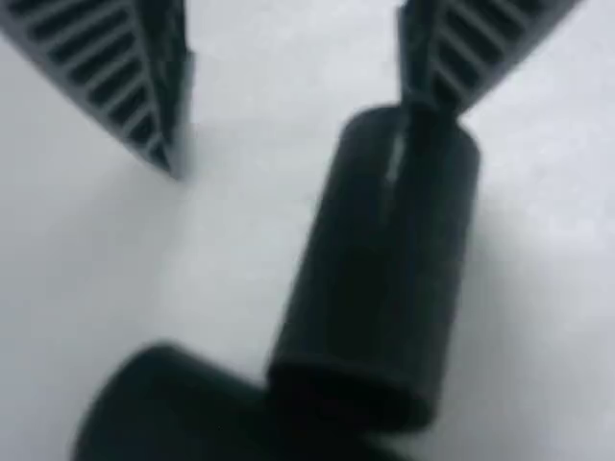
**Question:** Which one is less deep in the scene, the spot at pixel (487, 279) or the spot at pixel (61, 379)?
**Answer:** The spot at pixel (487, 279)

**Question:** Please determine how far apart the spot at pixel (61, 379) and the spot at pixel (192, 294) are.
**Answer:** 3.0in

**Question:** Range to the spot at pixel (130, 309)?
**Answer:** 6.2in

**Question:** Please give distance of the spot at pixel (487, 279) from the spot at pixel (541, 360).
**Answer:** 1.9in

